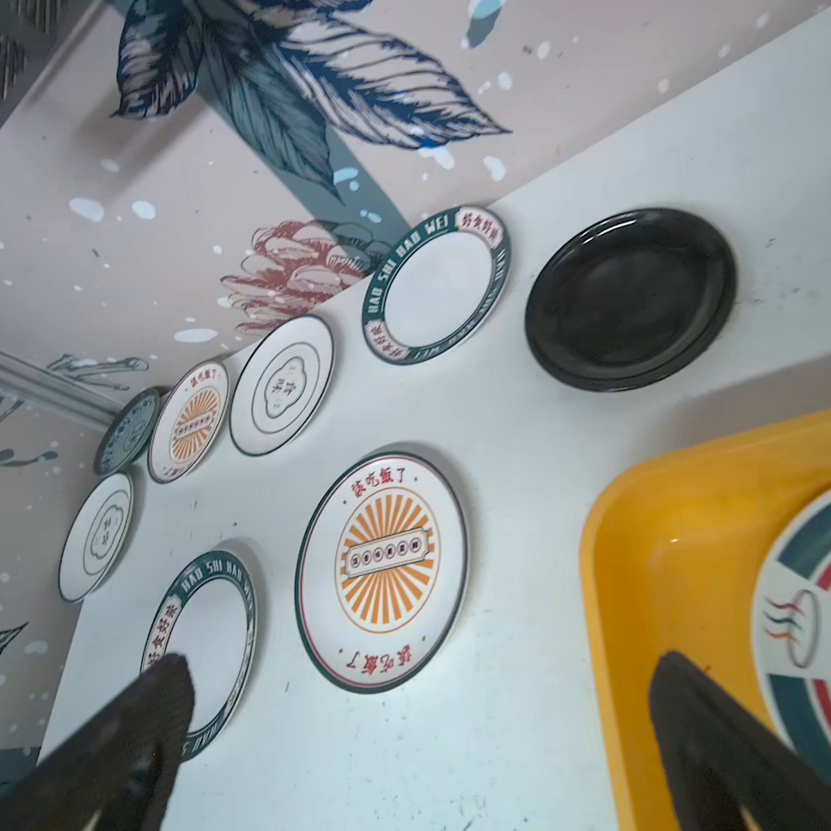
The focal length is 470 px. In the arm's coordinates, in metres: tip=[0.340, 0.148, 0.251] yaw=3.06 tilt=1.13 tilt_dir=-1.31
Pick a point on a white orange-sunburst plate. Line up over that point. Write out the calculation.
White orange-sunburst plate: pixel (380, 569)
Spot straight below the gripper: (629, 694)
Error right in the picture ≈ -0.199 m
Error up in the picture ≈ 0.092 m
Picture right, in the arm's axes = (cos(yaw), sin(yaw)) = (cos(3.06), sin(3.06)) = (-0.997, 0.082)
Picture up, in the arm's axes = (-sin(yaw), cos(yaw)) = (-0.082, -0.997)
Move = error right × picture right + error up × picture up = -0.199 × (-0.997, 0.082) + 0.092 × (-0.082, -0.997) = (0.191, -0.108) m
New position = tip + move = (0.340, 0.148) + (0.191, -0.108) = (0.531, 0.040) m
Length of the move = √(0.191² + (-0.108)²) = 0.219 m
Lined up to begin with (within 0.02 m)? 0.219 ≥ 0.02, so no
